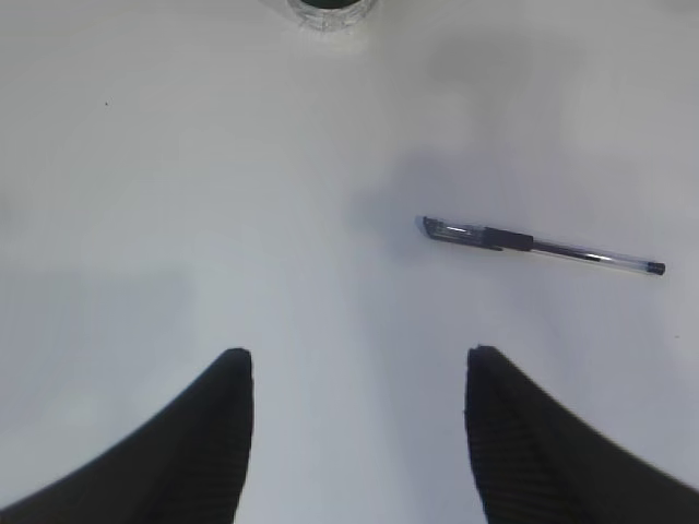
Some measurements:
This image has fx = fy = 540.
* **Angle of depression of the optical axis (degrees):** 79°
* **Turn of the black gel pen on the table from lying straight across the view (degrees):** 10°
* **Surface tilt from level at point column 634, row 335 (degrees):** 0°
